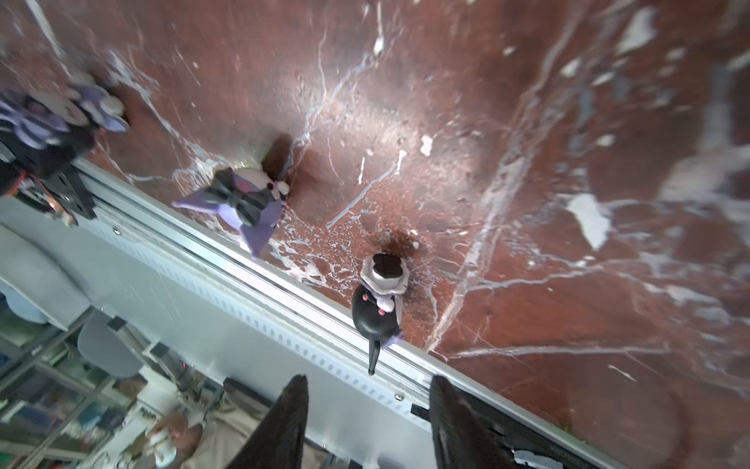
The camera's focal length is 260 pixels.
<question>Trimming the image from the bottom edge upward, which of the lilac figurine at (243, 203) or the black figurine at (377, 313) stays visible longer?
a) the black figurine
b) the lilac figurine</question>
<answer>b) the lilac figurine</answer>
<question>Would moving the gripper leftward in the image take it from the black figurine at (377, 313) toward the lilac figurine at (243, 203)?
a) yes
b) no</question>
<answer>a) yes</answer>
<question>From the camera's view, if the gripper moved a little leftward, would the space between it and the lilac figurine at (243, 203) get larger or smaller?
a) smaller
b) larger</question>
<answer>a) smaller</answer>
